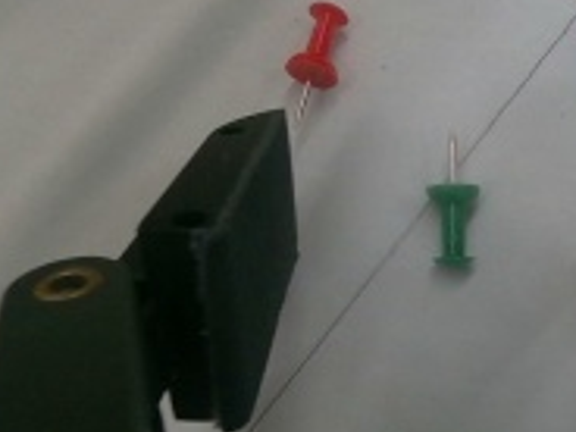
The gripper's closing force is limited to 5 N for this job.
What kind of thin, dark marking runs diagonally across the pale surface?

Line

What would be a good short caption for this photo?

Gripper near two push pins

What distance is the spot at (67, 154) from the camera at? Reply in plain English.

0.127 m, roughly.

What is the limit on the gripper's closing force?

5 N

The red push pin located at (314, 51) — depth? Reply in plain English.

About 0.119 m from the camera.

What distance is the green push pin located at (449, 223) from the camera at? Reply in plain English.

The green push pin located at (449, 223) sits about 0.113 m away.

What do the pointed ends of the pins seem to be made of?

Metal

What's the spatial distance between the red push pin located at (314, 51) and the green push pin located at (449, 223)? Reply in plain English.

0.038 m or so.

